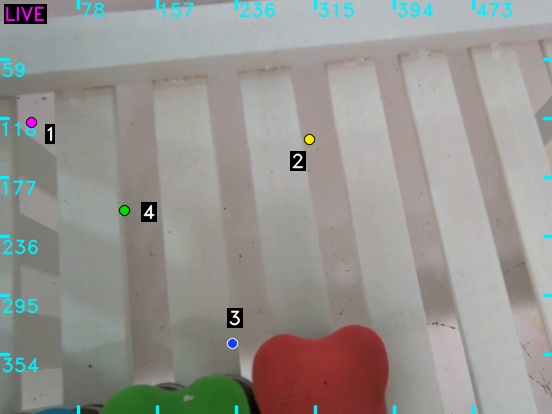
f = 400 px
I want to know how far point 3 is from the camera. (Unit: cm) 13.0 cm.
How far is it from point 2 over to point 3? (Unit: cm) 7.2 cm.
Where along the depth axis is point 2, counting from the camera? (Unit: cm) 15.1 cm.
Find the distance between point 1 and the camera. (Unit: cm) 16.4 cm.
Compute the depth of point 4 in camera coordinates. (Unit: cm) 15.1 cm.
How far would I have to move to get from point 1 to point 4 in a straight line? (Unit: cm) 4.5 cm.
